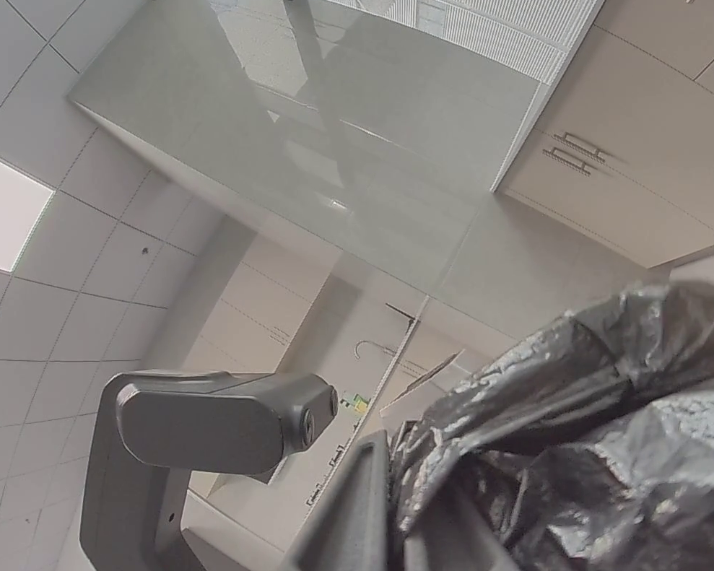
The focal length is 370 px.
### From where this photo was taken, how far away is the spot at (640, 235), in meters? Roughly is fine. Answer in JSON.
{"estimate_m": 1.0}

### Distance of the spot at (54, 215) from the lens, in meters? Roughly is fine. Answer in JSON.
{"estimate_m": 1.7}

### Next, the distance between the spot at (54, 215) and the spot at (71, 40). Measure in meters. Roughly is fine. Answer in JSON.
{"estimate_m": 0.9}

### For this image, determine the depth of the spot at (71, 40). Measure in meters. Roughly is fine. Answer in JSON.
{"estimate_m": 1.4}

